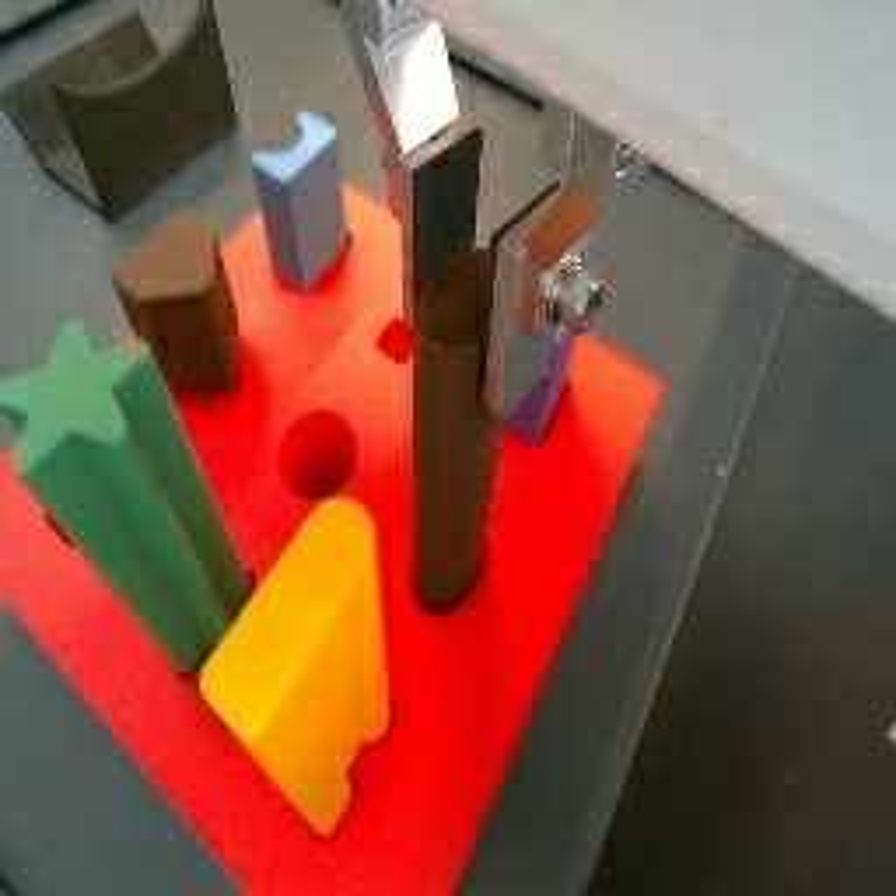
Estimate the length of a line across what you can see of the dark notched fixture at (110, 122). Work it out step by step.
Real size ≈ 14.4 cm
Opposite edges: (43, 165), (221, 53)
Size in pixels = √((221 - 43)² + (165 - 53)²) = 210 px
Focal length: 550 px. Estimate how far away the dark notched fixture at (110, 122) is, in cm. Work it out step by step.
Distance from the camera = focal length · real size / size in pixels = 550 · 14.4 / 210 = 37.7 cm
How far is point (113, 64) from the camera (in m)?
0.427
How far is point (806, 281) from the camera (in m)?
0.359
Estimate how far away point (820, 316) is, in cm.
31.2
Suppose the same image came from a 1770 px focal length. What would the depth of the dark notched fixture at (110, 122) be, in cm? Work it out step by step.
Distance from the camera = focal length · real size / size in pixels = 1770 · 14.4 / 210 = 121.4 cm
